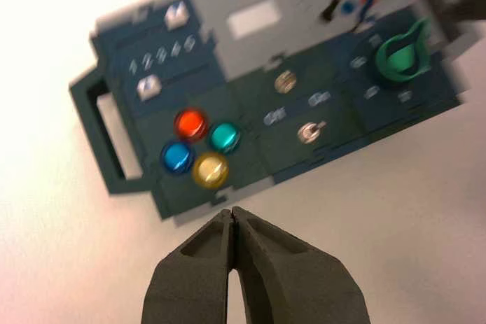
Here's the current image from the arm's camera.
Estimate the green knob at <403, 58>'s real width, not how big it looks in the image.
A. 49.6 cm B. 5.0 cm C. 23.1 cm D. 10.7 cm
B.

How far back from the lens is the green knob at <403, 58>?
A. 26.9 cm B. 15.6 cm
A.

